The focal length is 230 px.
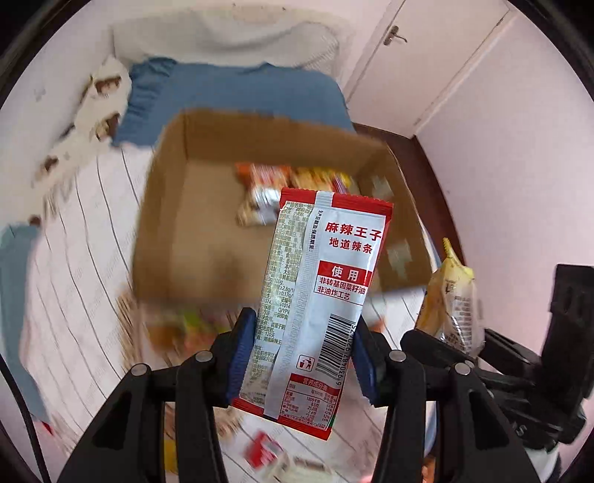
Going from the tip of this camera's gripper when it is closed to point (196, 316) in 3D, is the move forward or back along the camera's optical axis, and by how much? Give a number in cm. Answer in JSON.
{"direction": "forward", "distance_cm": 15.0}

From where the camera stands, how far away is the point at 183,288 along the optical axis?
0.880 ft

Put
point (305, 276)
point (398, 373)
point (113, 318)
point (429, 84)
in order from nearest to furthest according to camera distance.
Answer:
point (398, 373) → point (305, 276) → point (113, 318) → point (429, 84)

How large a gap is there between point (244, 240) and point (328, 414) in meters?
0.259

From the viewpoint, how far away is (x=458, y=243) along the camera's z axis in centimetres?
156.5

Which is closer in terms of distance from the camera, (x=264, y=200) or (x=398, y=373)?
(x=398, y=373)

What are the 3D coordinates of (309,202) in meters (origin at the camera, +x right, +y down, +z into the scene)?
(0.005, -0.023, 0.108)

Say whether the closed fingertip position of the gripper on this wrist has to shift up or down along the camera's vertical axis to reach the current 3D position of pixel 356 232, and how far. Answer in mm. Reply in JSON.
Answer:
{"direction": "up", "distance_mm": 43}

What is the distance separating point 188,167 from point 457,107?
2.063 meters

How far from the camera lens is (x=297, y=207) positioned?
0.362ft

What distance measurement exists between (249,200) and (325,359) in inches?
10.11

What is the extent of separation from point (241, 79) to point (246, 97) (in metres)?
0.190

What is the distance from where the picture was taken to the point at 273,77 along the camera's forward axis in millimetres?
1013

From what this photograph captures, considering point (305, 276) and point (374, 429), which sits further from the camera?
point (374, 429)

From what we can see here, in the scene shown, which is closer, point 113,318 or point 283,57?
point 113,318

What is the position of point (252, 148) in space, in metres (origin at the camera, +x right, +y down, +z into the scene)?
(-0.071, -0.158, 0.324)

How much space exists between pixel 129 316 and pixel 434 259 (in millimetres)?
542

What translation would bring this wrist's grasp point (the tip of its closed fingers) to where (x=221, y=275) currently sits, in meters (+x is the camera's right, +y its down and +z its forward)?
(-0.101, -0.001, 0.159)

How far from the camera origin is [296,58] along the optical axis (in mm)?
1039

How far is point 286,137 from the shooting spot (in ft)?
1.027

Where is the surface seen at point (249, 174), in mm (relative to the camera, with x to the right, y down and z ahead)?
(-73, -114, 325)

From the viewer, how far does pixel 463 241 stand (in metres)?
1.512

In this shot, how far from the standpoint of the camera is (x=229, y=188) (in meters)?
0.335

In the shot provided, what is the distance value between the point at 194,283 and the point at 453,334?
0.288 meters

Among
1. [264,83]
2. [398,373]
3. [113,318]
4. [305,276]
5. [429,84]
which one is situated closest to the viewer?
[398,373]

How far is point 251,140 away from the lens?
1.020 ft

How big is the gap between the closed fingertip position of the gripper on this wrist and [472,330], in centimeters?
13.7
